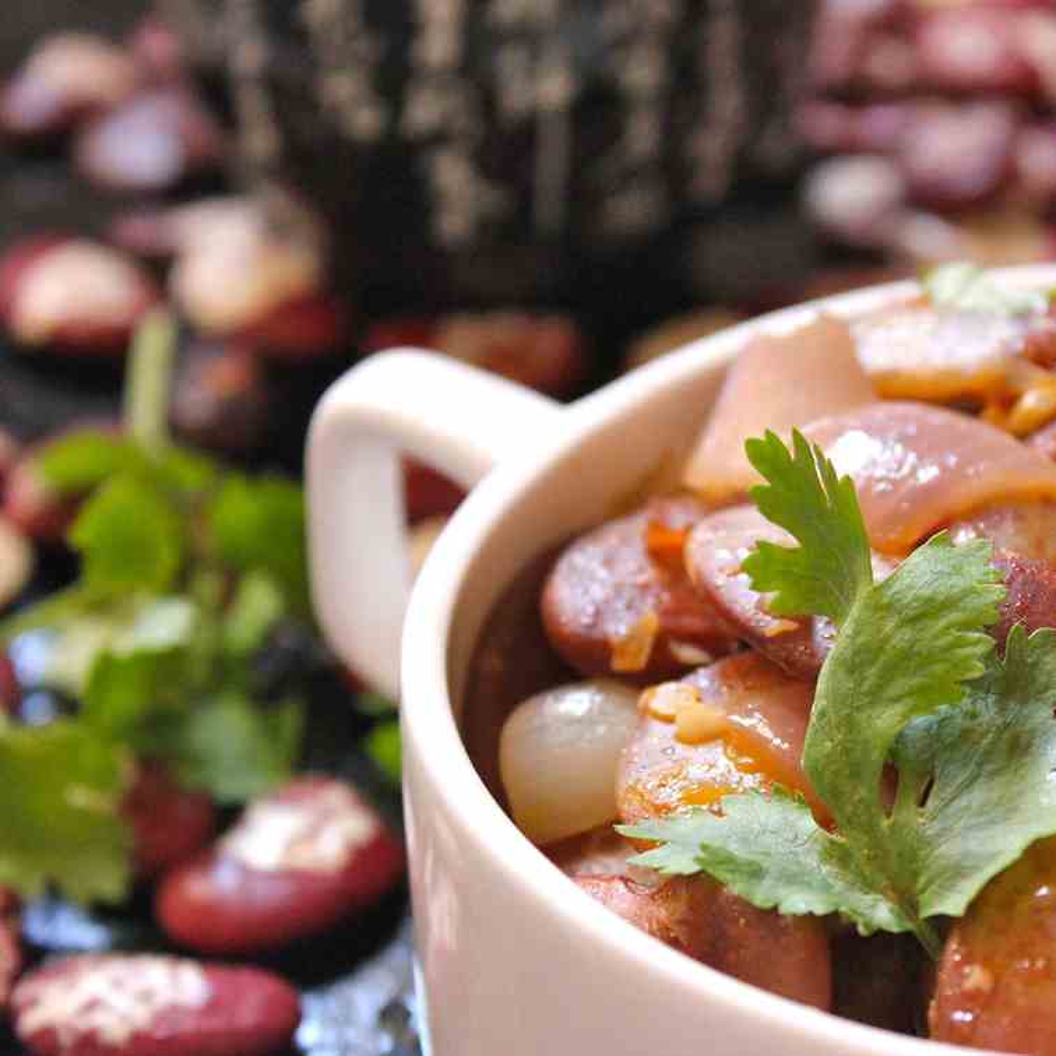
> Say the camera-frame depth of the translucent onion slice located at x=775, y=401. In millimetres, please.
292
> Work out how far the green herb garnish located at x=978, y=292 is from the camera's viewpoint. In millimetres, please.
304
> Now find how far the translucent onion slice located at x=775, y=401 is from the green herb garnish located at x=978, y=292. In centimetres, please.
2.9
